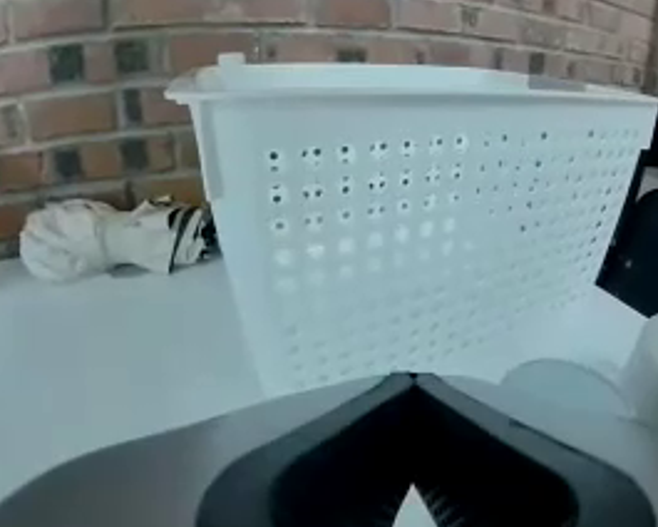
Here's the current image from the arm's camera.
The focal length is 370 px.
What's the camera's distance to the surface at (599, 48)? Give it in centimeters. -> roughly 55.4 cm
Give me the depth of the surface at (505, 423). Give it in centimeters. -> roughly 7.9 cm
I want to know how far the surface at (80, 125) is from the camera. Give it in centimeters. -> roughly 40.8 cm
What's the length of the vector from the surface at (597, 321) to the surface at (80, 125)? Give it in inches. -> roughly 24.0 in
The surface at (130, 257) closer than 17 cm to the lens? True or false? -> false
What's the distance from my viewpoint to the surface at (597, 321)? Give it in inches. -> roughly 12.2 in
